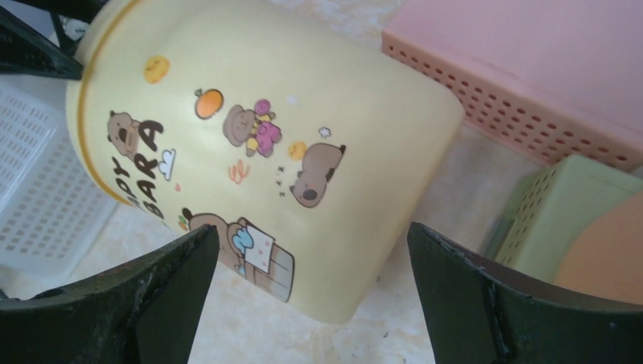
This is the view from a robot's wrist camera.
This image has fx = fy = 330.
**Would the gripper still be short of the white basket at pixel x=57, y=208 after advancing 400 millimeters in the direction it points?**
nope

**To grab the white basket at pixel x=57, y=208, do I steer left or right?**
left

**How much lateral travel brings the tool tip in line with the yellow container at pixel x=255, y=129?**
left: 34 millimeters

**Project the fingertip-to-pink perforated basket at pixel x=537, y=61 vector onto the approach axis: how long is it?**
~199 millimeters

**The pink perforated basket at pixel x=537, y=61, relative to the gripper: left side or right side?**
right

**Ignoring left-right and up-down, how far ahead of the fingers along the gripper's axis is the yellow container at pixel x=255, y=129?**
~66 millimeters

